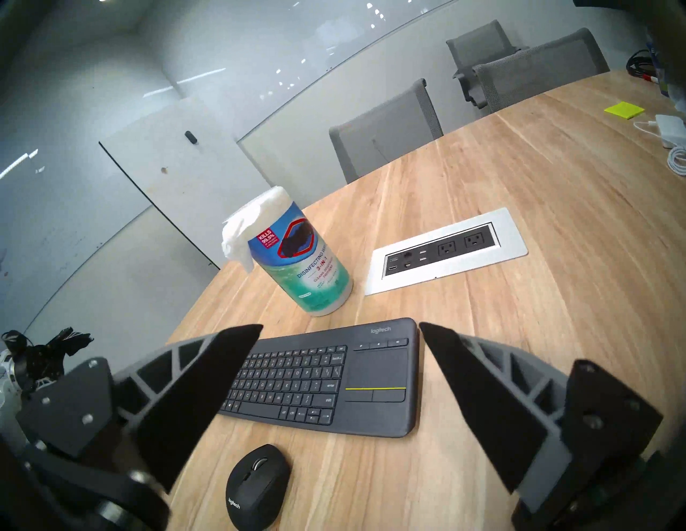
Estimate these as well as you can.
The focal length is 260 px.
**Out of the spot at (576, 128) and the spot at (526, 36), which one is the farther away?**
spot at (526, 36)

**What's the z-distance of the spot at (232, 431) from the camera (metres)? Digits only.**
0.36

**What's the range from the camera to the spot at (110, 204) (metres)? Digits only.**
1.71

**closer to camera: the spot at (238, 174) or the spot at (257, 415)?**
spot at (257, 415)

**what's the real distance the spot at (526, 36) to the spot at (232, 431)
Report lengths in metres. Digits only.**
2.81

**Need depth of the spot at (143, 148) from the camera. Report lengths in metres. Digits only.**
1.78

